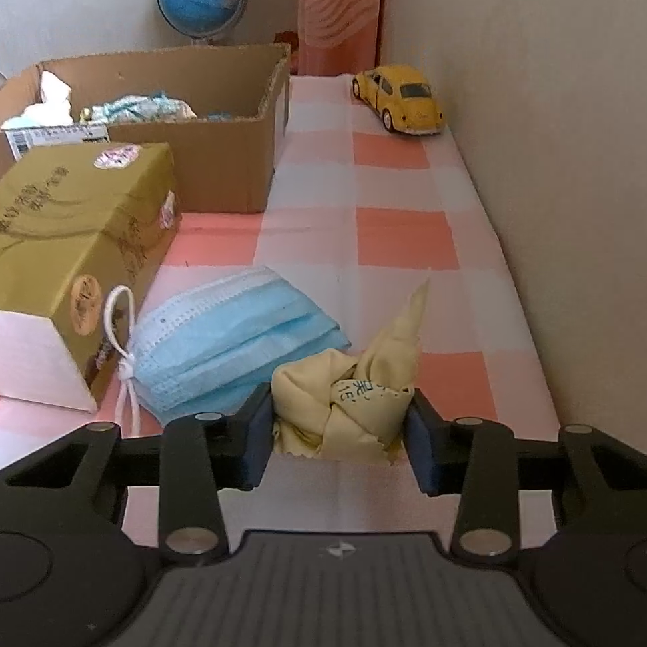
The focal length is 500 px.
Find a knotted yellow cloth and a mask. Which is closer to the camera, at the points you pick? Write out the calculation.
Knotted yellow cloth: at (341, 407), depth ≈ 13.1 cm
Mask: at (211, 343), depth ≈ 18.5 cm
Compare the depths: 13.1 < 18.5
Closer to the camera: knotted yellow cloth
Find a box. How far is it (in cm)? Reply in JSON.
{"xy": [3, 304], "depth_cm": 15.2}
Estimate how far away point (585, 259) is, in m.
0.19
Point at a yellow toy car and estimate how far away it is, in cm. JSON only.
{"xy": [396, 91], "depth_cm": 37.9}
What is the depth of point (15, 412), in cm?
18.3
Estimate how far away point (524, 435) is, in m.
0.19
